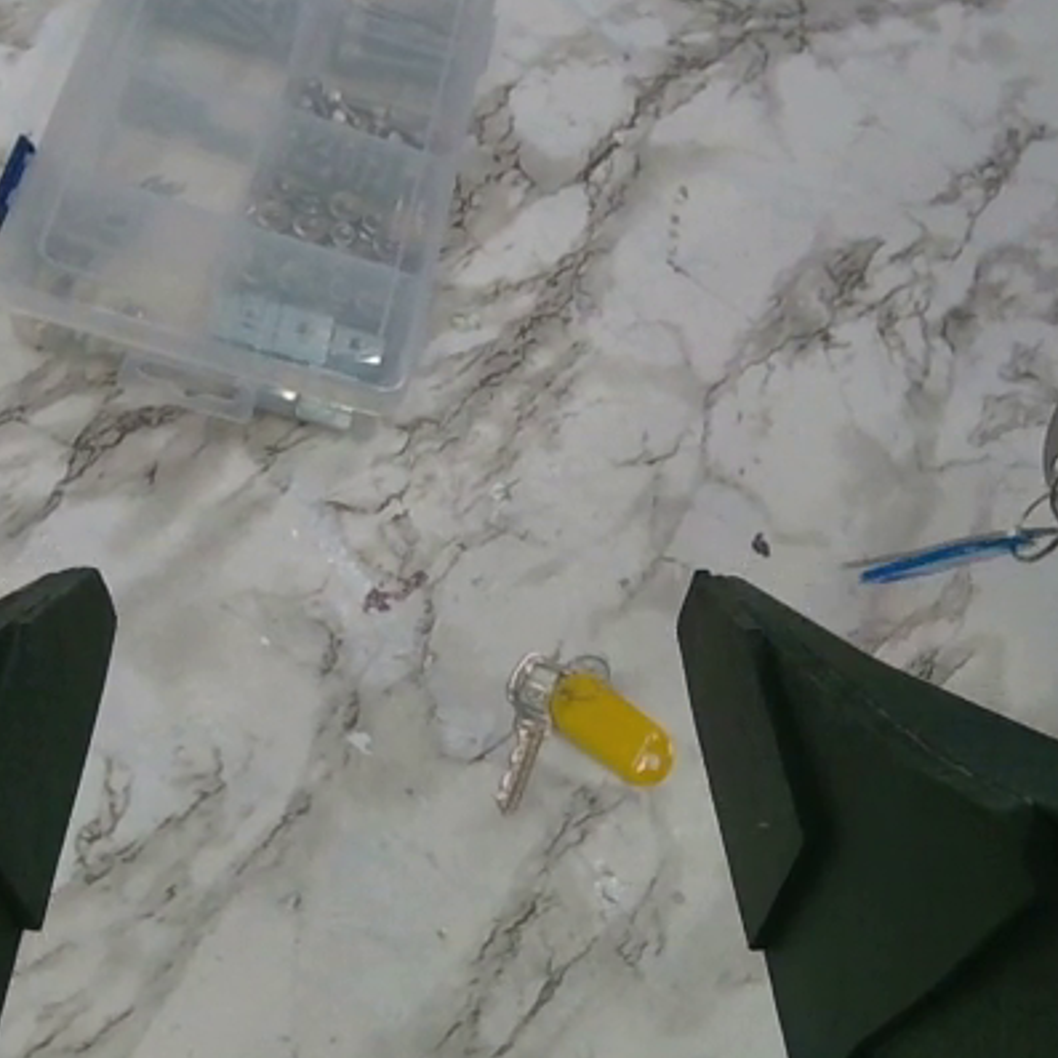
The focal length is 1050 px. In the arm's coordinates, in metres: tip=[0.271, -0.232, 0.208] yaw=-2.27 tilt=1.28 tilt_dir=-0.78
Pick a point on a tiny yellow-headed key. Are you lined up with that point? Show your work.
Tiny yellow-headed key: at (595, 715)
Spot straight below the gripper: (254, 764)
Gap right in the picture ≈ 0.112 m
Gap up in the picture ≈ 0.019 m
Picture right, in the arm's axes = (cos(yaw), sin(yaw)) = (cos(-2.27), sin(-2.27)) = (-0.644, -0.765)
Picture up, in the arm's axes = (-sin(yaw), cos(yaw)) = (0.765, -0.644)
Move = gap right × picture right + gap up × picture up = 0.112 × (-0.644, -0.765) + 0.019 × (0.765, -0.644) = (-0.058, -0.098) m
New position = tip + move = (0.271, -0.232) + (-0.058, -0.098) = (0.213, -0.330) m
Length of the move = √((-0.058)² + (-0.098)²) = 0.114 m
Lined up (within 0.02 m)? 0.114 ≥ 0.02, so no
